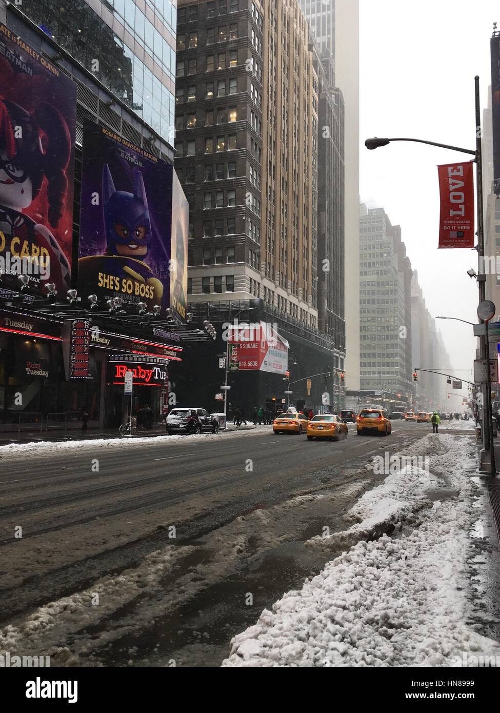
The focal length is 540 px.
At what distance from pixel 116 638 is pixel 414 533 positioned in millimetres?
4741

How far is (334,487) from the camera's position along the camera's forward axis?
40.2ft

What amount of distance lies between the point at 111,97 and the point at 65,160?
10.5m

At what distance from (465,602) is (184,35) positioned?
267 ft

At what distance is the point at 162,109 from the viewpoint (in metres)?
47.1

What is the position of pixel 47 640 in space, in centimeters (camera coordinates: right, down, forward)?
(-148, 209, 400)

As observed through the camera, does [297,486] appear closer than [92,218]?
Yes

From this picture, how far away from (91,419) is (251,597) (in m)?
34.1

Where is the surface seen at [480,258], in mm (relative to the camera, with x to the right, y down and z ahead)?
(6795, -2892, 16016)

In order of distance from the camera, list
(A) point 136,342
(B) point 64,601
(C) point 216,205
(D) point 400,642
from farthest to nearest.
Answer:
(C) point 216,205 > (A) point 136,342 > (B) point 64,601 > (D) point 400,642

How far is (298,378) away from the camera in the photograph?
79375mm

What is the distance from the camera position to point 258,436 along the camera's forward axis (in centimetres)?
3456

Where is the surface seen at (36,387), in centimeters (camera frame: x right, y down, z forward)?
(-1253, 182, 3195)

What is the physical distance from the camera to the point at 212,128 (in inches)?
2694

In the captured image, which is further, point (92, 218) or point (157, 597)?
point (92, 218)

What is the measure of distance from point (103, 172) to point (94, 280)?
24.0ft

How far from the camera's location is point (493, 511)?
30.6 ft

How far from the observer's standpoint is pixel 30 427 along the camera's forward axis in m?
31.0

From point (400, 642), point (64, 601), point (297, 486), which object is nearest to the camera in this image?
point (400, 642)

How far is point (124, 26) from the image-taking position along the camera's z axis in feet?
133

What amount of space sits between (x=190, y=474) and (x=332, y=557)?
311 inches

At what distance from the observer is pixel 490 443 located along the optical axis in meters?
15.5

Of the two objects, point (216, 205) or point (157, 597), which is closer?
point (157, 597)
